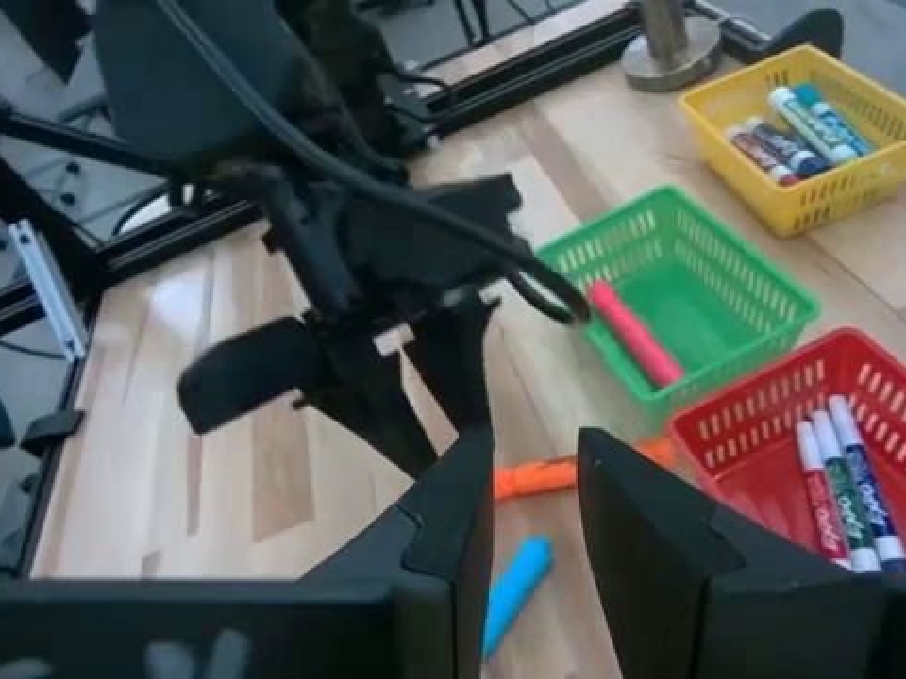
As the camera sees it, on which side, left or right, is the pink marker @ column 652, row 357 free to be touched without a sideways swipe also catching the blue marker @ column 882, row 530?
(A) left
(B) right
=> A
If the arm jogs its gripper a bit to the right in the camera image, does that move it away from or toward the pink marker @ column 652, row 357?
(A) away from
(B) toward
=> B
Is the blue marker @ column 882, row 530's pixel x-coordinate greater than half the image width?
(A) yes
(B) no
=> A
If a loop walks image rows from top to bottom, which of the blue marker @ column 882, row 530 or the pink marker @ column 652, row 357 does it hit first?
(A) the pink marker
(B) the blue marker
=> A
